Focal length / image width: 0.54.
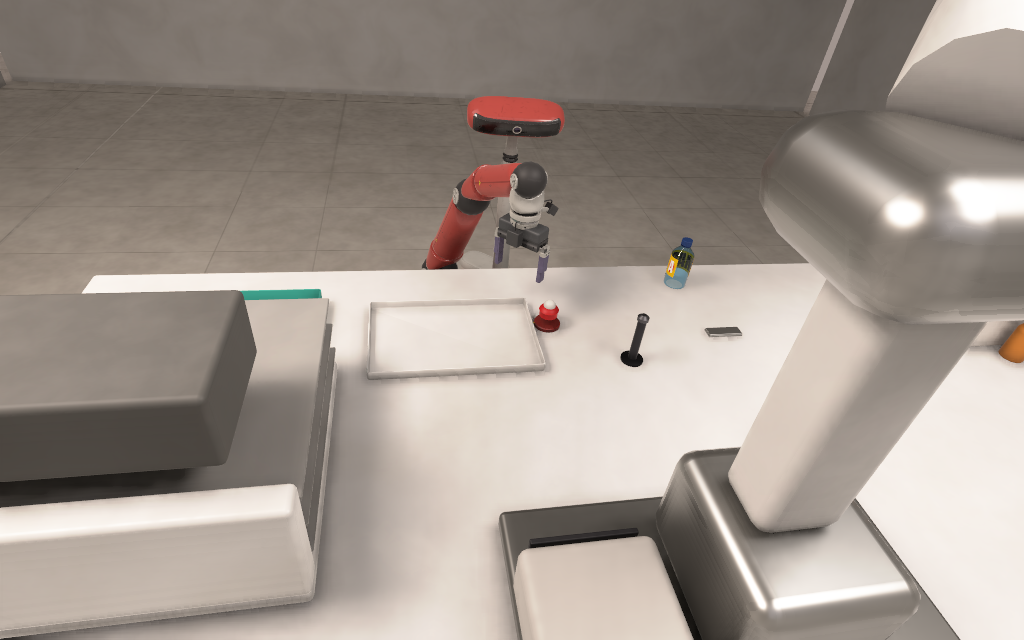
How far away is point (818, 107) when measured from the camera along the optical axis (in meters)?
5.718

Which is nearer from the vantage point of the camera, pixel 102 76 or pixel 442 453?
pixel 442 453

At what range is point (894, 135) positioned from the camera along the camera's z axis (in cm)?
45.9

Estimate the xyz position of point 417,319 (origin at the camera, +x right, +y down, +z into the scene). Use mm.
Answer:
(-224, -1, 1350)

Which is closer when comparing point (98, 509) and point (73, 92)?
point (98, 509)

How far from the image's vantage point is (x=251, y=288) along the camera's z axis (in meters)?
1.394

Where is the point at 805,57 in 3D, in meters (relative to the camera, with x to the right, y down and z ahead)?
(2.880, -2.576, 5.584)

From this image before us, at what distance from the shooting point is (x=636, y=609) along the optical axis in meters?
0.719

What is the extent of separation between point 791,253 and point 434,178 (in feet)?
7.588

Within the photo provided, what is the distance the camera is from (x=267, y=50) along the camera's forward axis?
4.768 meters

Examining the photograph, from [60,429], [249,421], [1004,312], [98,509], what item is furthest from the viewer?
[249,421]

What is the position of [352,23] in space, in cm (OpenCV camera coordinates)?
(-133.2, -247.5, 475.1)

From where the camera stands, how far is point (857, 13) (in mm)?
5197

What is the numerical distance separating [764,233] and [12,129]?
5.054 metres

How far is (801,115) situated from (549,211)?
5650 millimetres

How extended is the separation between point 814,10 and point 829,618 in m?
6.190

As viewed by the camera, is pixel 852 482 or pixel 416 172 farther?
pixel 416 172

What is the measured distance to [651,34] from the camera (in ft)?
17.083

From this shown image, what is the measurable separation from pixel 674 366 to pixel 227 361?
36.92 inches

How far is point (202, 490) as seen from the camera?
740mm

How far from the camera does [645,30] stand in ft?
16.984

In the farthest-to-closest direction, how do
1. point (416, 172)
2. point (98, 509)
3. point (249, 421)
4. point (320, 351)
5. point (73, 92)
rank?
1. point (73, 92)
2. point (416, 172)
3. point (320, 351)
4. point (249, 421)
5. point (98, 509)

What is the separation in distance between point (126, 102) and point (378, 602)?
198.57 inches
